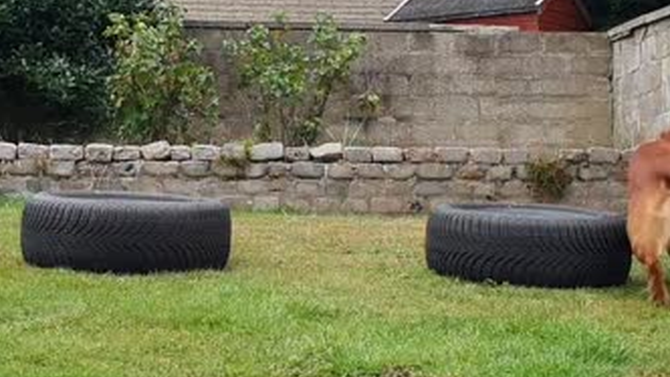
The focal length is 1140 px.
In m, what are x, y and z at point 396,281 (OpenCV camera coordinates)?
(0.30, 0.46, 5.57)

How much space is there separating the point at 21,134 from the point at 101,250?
786 cm

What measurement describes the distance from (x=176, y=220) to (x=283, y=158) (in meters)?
4.61

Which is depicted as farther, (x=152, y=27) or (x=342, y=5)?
(x=342, y=5)

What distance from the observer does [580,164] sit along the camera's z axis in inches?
391

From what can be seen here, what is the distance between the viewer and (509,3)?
1454 cm

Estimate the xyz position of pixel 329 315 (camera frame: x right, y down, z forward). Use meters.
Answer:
(-0.02, 0.50, 4.49)

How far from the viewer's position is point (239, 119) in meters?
12.6

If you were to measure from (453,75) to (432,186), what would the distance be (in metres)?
2.97

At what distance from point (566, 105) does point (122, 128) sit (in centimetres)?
504

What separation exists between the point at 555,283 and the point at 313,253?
72.9 inches

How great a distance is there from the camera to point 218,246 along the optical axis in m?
5.89

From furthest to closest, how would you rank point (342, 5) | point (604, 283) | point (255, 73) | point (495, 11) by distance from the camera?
point (342, 5) > point (495, 11) > point (255, 73) > point (604, 283)

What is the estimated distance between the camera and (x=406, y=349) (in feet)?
12.3

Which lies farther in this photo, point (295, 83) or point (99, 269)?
point (295, 83)

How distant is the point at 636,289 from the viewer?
5447 millimetres

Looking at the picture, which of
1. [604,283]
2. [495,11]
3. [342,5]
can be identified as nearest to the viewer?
[604,283]

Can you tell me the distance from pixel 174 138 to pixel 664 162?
298 inches

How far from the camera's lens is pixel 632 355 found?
3.76m

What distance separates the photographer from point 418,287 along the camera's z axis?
5363mm

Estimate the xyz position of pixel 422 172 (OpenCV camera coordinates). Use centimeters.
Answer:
(79, -15, 1019)

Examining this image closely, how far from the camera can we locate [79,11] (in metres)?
12.0

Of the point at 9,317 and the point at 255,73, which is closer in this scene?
the point at 9,317
